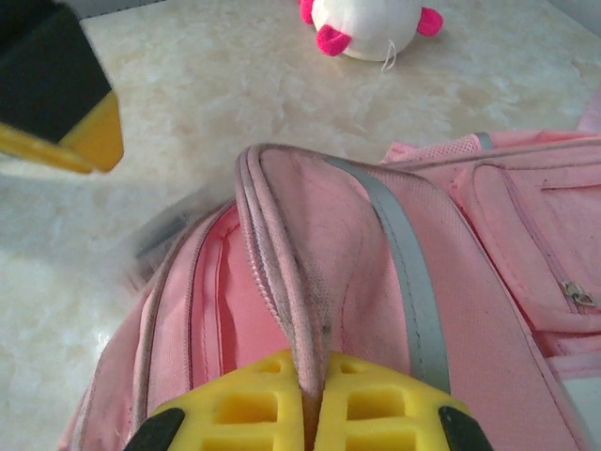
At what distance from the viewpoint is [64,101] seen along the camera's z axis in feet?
0.487

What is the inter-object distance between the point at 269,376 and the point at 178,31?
0.534 metres

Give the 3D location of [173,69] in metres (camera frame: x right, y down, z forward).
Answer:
(-0.156, -0.196, 0.450)

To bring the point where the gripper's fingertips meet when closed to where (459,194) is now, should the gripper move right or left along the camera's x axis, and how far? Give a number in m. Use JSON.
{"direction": "right", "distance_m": 0.104}

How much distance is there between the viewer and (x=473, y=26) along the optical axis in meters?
0.470

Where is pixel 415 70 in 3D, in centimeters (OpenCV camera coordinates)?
(13.5, -18.6, 43.1)

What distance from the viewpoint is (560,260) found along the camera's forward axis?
8.56 inches

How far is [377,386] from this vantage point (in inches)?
2.80

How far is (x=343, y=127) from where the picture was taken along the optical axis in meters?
0.389

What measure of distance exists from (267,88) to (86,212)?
0.764 feet

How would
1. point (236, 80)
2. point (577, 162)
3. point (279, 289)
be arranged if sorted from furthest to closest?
point (236, 80) → point (577, 162) → point (279, 289)

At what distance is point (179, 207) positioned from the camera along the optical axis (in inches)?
13.36

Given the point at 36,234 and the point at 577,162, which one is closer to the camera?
the point at 577,162

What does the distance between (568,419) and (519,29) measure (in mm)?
477

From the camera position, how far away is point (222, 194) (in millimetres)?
345

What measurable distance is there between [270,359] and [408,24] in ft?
1.379

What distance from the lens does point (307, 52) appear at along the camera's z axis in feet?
1.499

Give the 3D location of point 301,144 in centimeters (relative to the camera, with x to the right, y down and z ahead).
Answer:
(0.1, -8.7, 37.8)

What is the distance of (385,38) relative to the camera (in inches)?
15.56

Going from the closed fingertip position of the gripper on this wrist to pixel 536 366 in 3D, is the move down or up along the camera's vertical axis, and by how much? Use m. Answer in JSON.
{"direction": "down", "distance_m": 0.032}

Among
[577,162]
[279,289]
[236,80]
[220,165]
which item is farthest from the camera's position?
[236,80]

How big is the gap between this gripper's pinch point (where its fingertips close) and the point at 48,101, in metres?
0.141

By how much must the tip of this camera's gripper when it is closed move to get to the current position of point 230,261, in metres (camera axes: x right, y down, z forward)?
(-0.038, -0.018, 0.104)

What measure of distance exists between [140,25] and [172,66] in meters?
0.110

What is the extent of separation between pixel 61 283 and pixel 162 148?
0.160m

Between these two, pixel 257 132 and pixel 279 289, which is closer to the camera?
pixel 279 289

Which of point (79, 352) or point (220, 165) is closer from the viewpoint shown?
point (79, 352)
